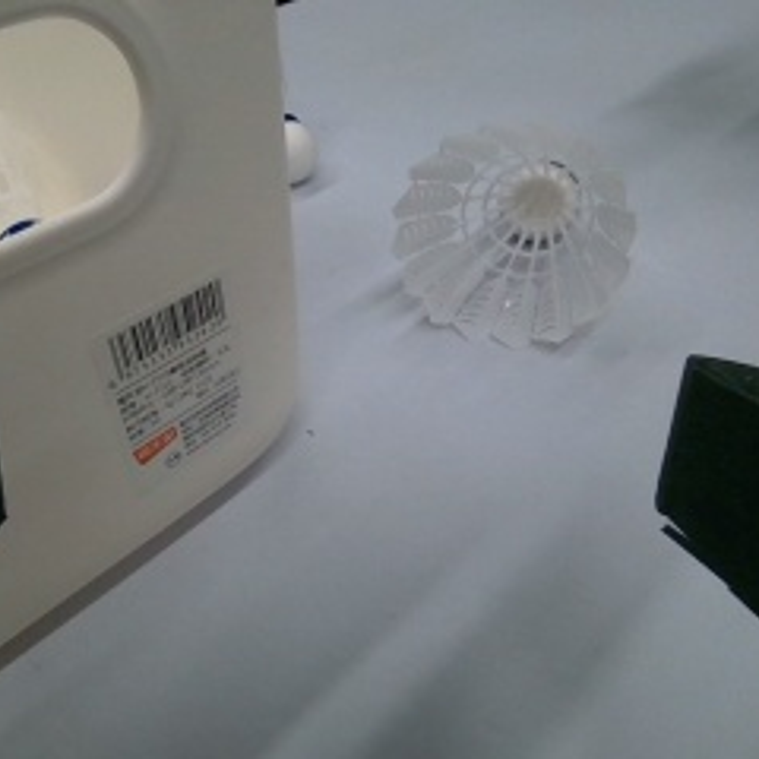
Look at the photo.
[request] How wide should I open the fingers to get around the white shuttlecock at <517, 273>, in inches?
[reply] 2.5 inches
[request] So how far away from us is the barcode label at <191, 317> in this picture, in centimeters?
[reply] 13.1 centimeters
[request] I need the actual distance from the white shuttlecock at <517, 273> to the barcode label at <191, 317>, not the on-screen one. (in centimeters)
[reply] 11.4 centimeters
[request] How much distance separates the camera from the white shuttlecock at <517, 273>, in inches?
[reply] 8.0 inches
